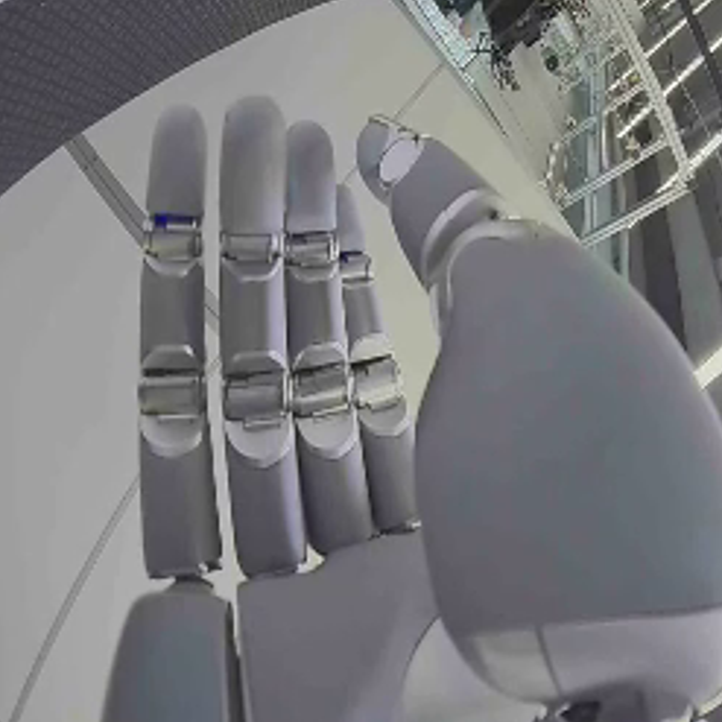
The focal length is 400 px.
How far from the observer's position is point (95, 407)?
0.94 meters

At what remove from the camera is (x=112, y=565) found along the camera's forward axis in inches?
36.51

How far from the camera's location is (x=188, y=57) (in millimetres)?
322

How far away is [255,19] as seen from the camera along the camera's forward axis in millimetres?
369

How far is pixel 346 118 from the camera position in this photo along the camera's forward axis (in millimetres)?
1163

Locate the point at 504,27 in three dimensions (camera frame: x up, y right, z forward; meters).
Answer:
(1.322, 0.668, 1.579)

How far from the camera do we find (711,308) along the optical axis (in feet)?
6.35

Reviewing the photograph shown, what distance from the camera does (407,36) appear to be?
3.917 feet

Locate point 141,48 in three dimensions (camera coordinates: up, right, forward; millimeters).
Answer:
(187, -183, 253)

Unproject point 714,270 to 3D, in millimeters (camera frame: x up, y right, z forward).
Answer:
(439, 2398, 1962)

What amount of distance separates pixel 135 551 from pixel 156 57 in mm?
1025

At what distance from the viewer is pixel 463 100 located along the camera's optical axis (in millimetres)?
1260

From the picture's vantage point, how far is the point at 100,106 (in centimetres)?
26.4

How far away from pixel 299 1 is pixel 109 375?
0.91 meters
